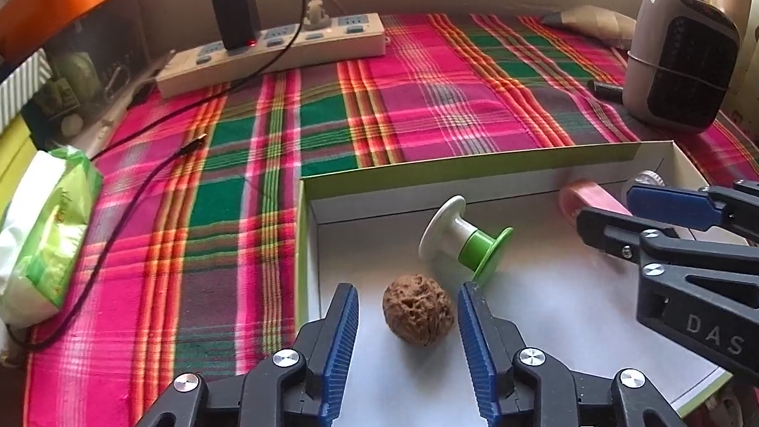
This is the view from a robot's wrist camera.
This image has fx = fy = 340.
### I'm curious how wide the brown walnut at (418, 318) is. Reply in plain English.
Edge to edge, the brown walnut at (418, 318) spans 30 mm.

### how far the white power strip at (273, 50) from the grey fan heater at (680, 63)
Reply in plain English.
Going straight from the white power strip at (273, 50) to the grey fan heater at (680, 63) covers 374 mm.

### Can you see whether the white power strip at (273, 50) or the grey fan heater at (680, 63) is farther from the camera? Reply in plain English.
Comparing the white power strip at (273, 50) with the grey fan heater at (680, 63), the object at greater depth is the white power strip.

